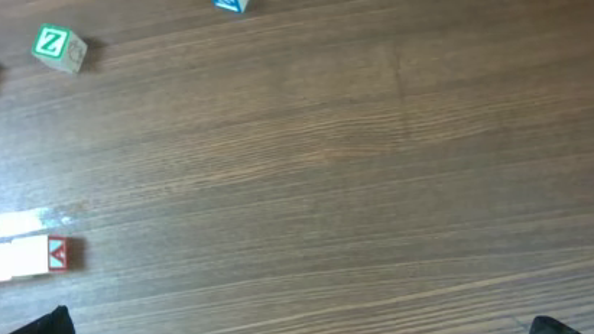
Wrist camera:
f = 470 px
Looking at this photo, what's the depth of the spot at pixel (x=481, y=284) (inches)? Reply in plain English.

The estimated depth of the spot at pixel (x=481, y=284) from the camera is 14.8 in.

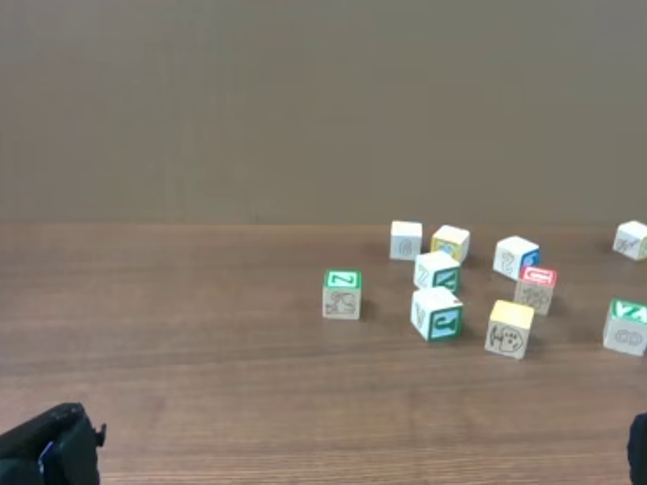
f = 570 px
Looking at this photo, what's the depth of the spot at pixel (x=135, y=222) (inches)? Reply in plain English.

The estimated depth of the spot at pixel (x=135, y=222) from the camera is 25.1 in.

